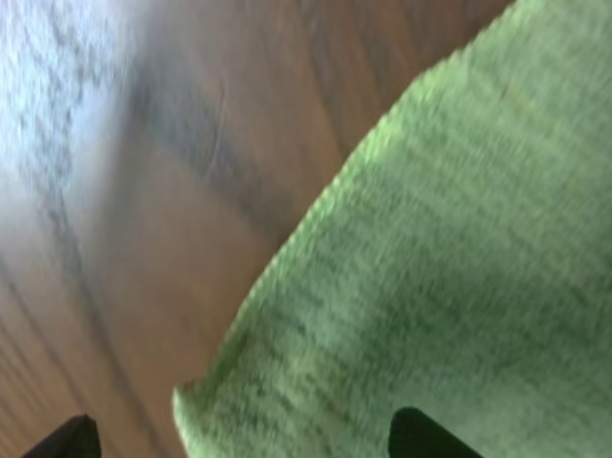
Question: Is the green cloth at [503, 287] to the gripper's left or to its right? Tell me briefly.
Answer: Right!

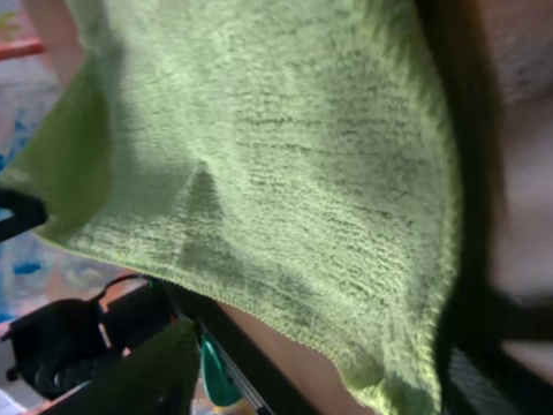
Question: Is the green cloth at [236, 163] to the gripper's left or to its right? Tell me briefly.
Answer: Left!

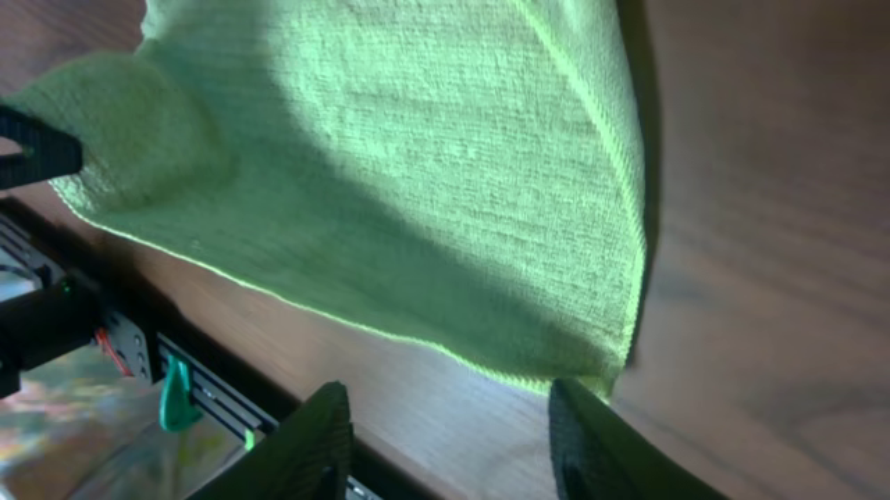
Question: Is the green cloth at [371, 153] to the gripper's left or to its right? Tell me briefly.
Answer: Left!

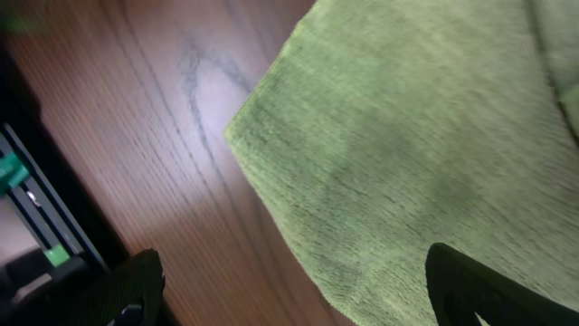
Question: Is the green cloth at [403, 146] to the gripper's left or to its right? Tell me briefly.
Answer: Right!

